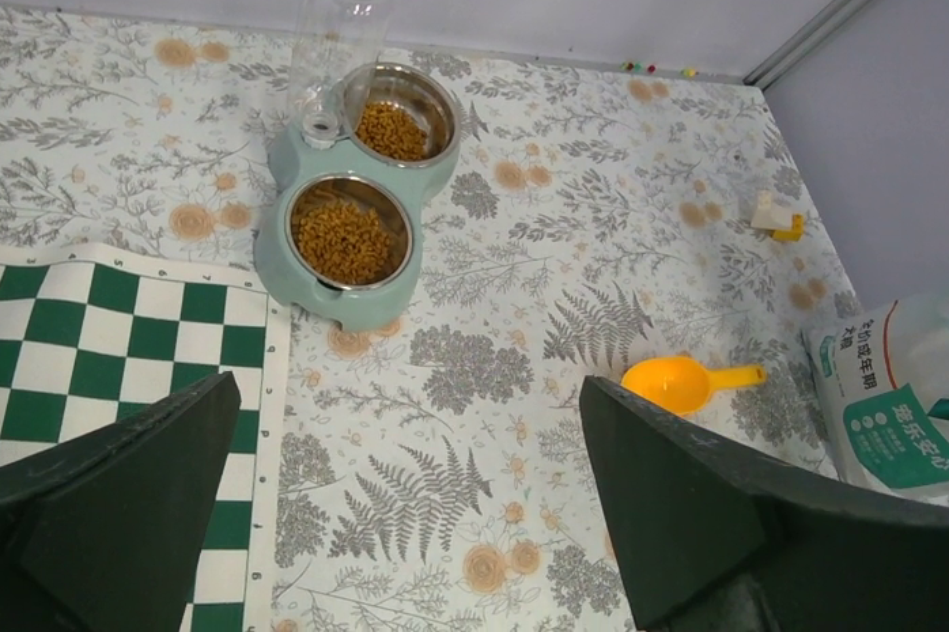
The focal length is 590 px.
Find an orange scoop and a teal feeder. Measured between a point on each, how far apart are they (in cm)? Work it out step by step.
Orange scoop: at (673, 381), depth ≈ 61.1 cm
Teal feeder: at (321, 163), depth ≈ 55.3 cm
Difference in the image plane ≈ 41.8 cm
Depth difference = 61.1 − 55.3 = 5.8 cm
Distance = √(difference in the image plane² + depth difference²) = √(41.8² + 5.8²) = 42.2 cm
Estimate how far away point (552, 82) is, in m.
0.778
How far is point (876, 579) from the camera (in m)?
0.054
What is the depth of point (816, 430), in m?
0.689
